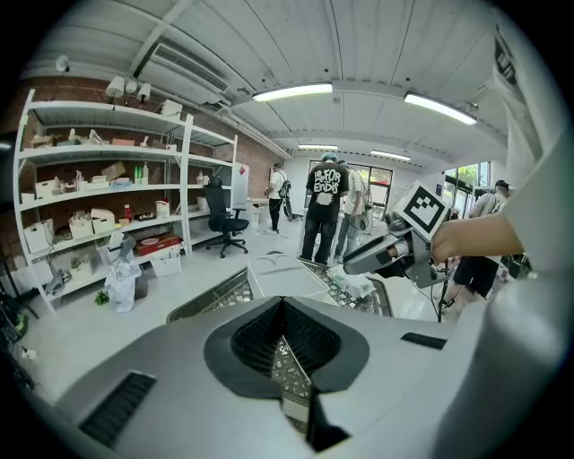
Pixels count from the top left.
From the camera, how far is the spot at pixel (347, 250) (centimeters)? 209.3
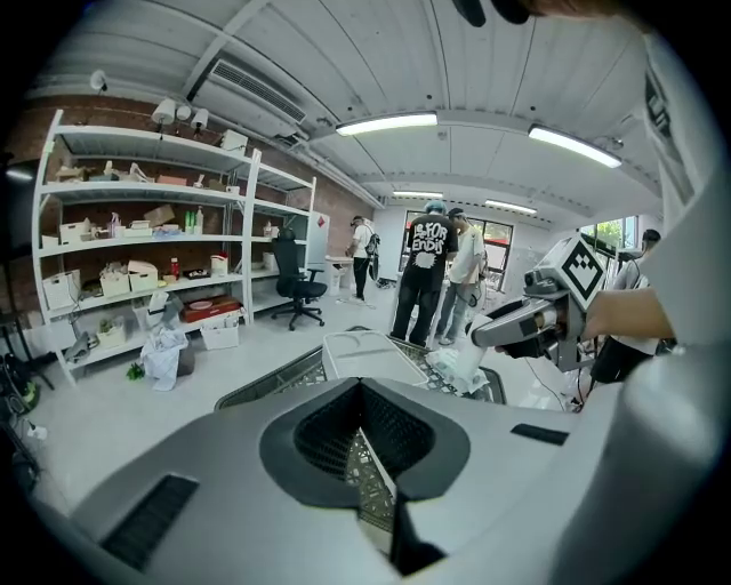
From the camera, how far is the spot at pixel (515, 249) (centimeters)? 383.9
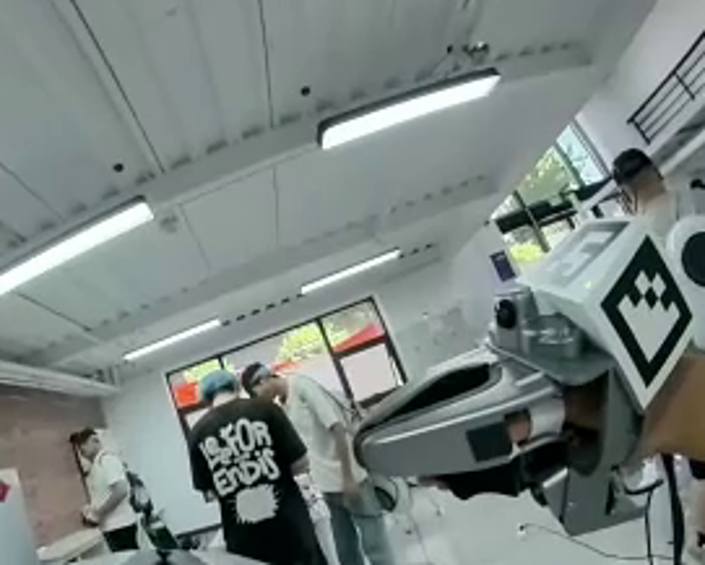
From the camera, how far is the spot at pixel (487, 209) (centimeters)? 527.8
